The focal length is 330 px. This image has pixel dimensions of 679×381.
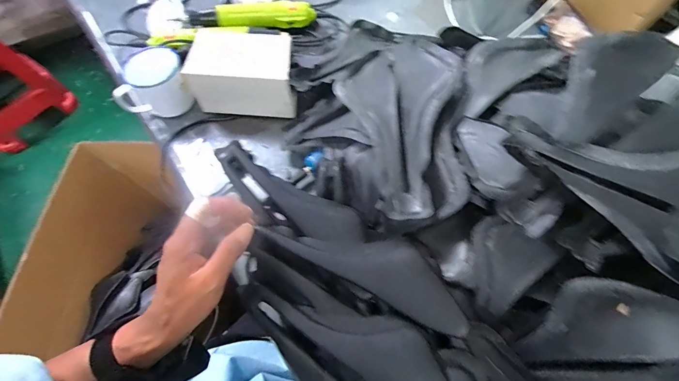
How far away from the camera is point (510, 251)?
1.155 ft

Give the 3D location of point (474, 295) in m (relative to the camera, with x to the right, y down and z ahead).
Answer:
(0.153, 0.119, 0.368)

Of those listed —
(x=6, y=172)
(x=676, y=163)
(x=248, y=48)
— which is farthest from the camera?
(x=6, y=172)

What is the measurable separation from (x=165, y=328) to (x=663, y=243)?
39.6cm

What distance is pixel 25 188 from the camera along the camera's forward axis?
4.939 feet

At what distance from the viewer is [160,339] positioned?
0.887 ft

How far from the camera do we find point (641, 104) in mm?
321

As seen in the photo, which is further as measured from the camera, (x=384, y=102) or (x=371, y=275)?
(x=384, y=102)

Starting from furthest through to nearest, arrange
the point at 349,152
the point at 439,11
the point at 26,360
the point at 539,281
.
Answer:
the point at 439,11 → the point at 349,152 → the point at 539,281 → the point at 26,360

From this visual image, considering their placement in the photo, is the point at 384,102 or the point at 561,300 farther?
the point at 384,102

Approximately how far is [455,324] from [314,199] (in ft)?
0.64

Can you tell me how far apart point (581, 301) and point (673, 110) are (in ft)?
0.69

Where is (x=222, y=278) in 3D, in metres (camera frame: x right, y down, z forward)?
(-0.100, 0.075, 0.279)

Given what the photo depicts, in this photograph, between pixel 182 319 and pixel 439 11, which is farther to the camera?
pixel 439 11

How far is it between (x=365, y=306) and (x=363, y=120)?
0.22m

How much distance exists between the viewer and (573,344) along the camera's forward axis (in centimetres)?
29.6

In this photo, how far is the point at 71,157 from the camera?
0.87 m

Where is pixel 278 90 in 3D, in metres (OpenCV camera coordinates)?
(-0.094, -0.155, 0.508)

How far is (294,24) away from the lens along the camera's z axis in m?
0.64

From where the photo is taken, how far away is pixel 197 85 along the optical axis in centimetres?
52.0

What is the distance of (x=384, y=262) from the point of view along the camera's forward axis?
0.34 meters

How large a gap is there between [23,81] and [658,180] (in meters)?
2.35

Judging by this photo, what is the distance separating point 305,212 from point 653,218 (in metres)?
0.31
